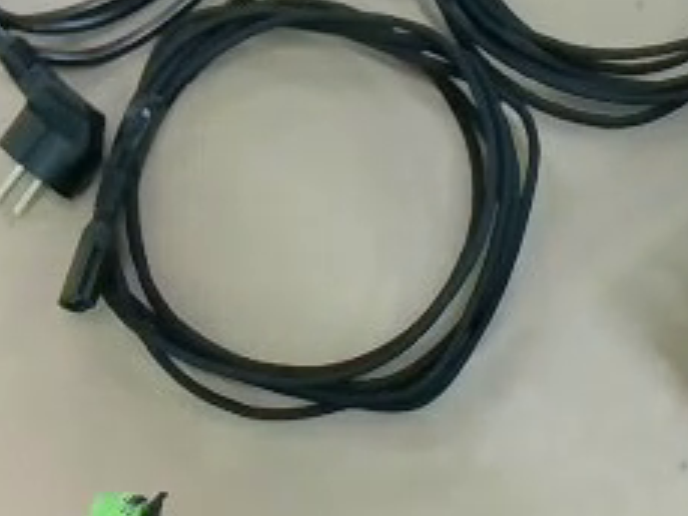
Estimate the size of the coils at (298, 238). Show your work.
Physical size ≈ 16.0 cm
Edge pixels: (227, 406), (393, 20)
Apparent size = sqrt((393 - 227)^2 + (406 - 20)^2) = 420 px
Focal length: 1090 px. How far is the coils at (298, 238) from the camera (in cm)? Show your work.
Distance from the camera = focal length * physical size / apparent size = 1090 * 16.0 / 420 = 41.5 cm
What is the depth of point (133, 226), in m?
0.40
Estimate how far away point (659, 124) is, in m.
0.42
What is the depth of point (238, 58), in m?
0.43
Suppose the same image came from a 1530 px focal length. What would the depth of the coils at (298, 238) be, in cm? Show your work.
Distance from the camera = focal length * physical size / apparent size = 1530 * 16.0 / 420 = 58.3 cm
